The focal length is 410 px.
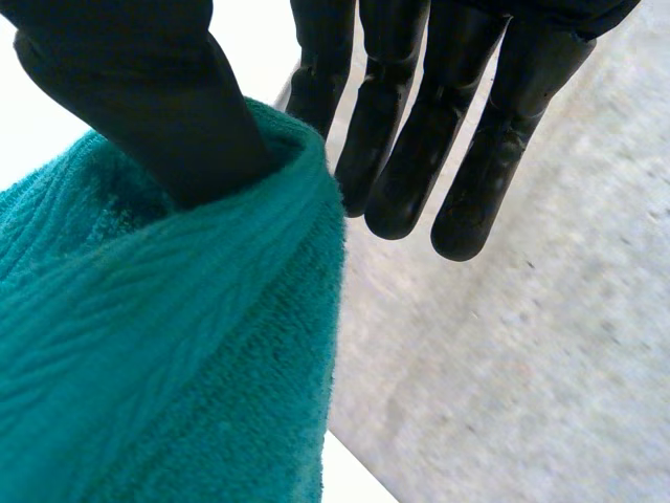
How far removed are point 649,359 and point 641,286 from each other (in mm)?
95

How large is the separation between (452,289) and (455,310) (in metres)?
0.03

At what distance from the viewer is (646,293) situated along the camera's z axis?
1.783ft

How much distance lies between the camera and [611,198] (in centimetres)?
58.1

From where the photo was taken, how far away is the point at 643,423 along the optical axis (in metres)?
0.52

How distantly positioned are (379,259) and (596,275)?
1.099ft

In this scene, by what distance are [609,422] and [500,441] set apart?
0.14 meters

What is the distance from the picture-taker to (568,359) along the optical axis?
57.4 centimetres

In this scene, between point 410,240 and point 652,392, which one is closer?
point 652,392

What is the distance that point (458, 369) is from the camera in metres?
0.65

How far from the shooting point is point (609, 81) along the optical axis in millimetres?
606

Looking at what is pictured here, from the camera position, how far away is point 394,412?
0.69 meters

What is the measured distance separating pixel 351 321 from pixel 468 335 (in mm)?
209

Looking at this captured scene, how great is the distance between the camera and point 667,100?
56.6 centimetres

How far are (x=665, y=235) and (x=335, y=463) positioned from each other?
0.58 meters

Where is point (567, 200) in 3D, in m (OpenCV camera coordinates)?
(0.352, -0.071, 0.610)

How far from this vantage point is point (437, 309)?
683mm

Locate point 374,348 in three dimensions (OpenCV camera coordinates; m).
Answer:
(0.075, 0.176, 0.724)

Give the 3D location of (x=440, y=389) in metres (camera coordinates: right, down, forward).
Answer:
(0.173, 0.225, 0.655)
